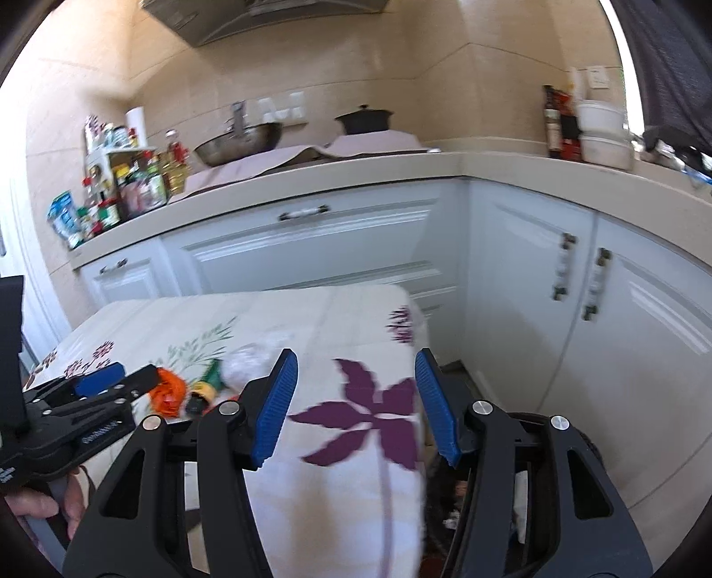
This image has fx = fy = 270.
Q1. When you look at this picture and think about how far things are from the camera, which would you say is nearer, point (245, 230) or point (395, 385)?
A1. point (395, 385)

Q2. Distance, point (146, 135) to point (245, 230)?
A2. 93.4 centimetres

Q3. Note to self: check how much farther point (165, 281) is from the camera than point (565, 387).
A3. 23.0 centimetres

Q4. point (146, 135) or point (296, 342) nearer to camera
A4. point (296, 342)

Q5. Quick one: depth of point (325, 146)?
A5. 75.0 centimetres

